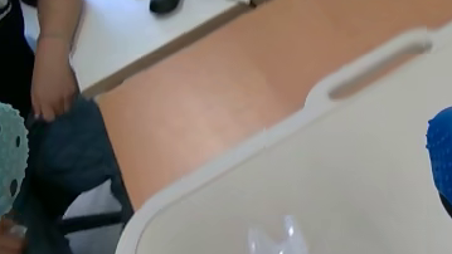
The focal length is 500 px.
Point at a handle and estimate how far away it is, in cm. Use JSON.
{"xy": [414, 42], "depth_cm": 44.7}
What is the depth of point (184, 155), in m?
0.735
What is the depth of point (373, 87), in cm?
41.5
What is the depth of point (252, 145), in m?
0.413
